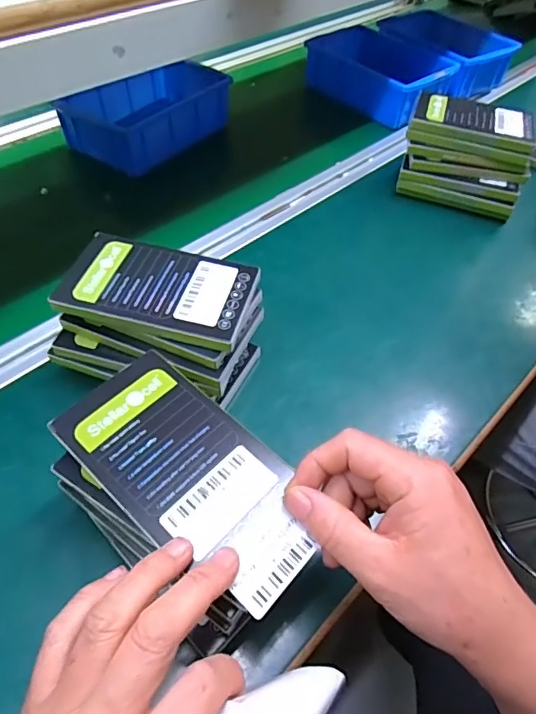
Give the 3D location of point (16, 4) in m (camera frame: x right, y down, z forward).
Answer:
(-0.150, -0.211, 0.291)

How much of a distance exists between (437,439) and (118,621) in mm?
272

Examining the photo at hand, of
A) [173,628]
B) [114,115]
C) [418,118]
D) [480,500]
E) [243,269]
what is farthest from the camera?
[480,500]

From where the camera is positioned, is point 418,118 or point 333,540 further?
point 418,118

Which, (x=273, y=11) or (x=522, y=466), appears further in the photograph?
(x=522, y=466)

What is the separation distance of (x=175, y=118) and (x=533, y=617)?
59.7 centimetres

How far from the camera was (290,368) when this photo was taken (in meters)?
0.428

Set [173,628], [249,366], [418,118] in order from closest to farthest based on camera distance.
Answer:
[173,628] → [249,366] → [418,118]

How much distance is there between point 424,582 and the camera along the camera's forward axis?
0.214 m

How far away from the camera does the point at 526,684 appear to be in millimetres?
210

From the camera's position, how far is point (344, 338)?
451mm

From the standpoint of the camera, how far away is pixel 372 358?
1.454ft

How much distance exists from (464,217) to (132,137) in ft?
1.299

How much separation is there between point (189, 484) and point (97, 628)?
82 millimetres

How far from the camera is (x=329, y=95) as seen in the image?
2.421ft

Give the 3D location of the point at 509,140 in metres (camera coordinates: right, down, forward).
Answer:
(0.257, -0.230, 0.519)

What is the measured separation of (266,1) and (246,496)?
39.4 cm

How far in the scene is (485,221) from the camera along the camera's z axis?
1.897 feet

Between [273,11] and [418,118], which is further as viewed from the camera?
[418,118]

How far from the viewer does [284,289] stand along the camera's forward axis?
1.606 feet

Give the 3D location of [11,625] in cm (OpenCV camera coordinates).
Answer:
(-15.2, 15.9, 29.0)

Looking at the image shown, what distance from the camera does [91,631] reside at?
0.196 m

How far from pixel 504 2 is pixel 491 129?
0.722 meters
